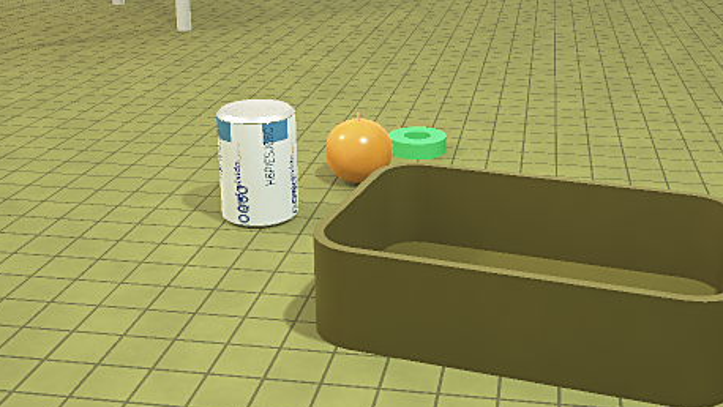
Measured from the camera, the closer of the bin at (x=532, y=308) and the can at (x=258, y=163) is the bin.
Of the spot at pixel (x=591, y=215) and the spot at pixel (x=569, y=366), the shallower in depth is the spot at pixel (x=569, y=366).
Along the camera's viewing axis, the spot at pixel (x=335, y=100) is 1301 millimetres out.
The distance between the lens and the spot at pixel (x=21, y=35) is 1760 millimetres.
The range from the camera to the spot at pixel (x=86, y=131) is 1170 millimetres.
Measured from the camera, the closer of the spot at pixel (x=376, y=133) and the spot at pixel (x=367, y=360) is the spot at pixel (x=367, y=360).
